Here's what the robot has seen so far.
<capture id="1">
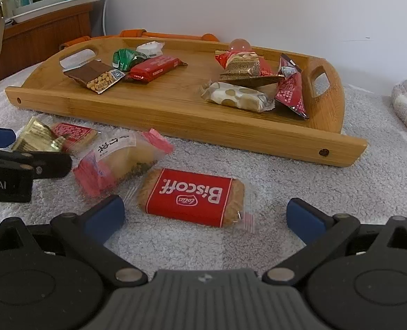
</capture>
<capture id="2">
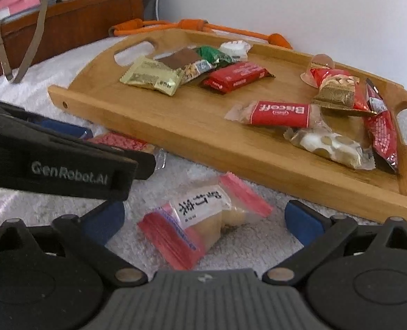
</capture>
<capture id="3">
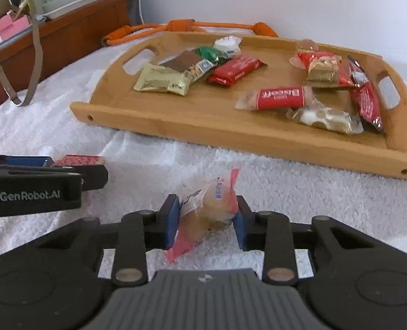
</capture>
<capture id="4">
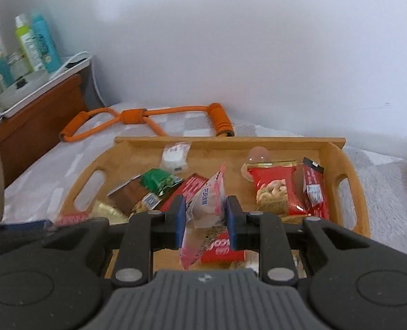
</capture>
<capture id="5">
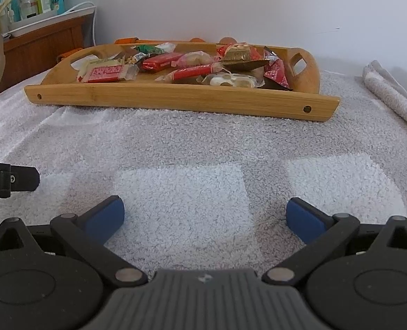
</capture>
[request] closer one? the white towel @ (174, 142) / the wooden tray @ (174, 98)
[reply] The white towel.
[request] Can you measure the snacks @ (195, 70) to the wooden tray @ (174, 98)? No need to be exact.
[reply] 0.06 meters.
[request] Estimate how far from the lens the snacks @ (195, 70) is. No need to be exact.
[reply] 0.28 meters.
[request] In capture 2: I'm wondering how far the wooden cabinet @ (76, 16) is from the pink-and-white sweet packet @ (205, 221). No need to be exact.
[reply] 0.59 meters.
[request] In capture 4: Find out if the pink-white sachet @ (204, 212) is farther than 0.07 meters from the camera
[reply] Yes.
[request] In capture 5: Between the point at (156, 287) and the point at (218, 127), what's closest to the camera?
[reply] The point at (156, 287).
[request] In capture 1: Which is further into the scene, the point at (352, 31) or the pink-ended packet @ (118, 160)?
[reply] The point at (352, 31).
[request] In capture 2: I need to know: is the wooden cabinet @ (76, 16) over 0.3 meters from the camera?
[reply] Yes.
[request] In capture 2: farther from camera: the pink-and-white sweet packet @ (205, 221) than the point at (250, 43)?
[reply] No.
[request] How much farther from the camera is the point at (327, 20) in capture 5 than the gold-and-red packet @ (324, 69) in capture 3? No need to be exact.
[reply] 0.14 meters.
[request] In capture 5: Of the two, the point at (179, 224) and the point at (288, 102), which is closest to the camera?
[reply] The point at (179, 224).
